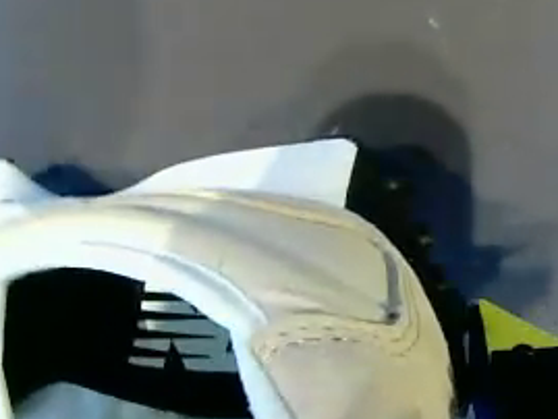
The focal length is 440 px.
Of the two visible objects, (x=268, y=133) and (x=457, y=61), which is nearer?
(x=457, y=61)

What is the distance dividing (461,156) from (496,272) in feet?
0.177

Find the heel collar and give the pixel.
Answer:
(353, 341)

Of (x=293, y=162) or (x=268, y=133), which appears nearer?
(x=293, y=162)

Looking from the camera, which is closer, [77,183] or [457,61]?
[457,61]

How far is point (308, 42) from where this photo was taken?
0.566 feet

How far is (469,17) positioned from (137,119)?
0.157 m

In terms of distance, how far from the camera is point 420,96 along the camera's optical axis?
0.165 metres

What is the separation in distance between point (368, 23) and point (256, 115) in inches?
2.38

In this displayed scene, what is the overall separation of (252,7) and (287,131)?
0.056 meters

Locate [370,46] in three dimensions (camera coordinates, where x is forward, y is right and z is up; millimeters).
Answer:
(166, 35, 66)

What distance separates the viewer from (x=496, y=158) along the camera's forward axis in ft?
0.530

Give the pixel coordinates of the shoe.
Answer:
(166,235)

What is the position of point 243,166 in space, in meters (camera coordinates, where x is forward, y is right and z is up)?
(0.127, -0.010, 0.012)

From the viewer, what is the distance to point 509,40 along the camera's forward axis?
0.495 feet

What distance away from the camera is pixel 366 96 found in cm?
17.0

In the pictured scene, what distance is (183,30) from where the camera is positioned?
0.186m

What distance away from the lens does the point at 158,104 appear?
195mm

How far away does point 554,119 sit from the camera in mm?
152
